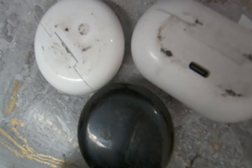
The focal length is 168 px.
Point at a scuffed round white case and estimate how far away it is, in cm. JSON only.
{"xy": [78, 45], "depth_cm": 8.4}
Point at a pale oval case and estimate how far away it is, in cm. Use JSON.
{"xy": [207, 58], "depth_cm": 7.0}
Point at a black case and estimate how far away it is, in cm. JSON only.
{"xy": [126, 133], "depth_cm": 8.0}
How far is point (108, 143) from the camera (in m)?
0.082
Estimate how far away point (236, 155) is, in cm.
8.9
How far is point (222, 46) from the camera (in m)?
0.069
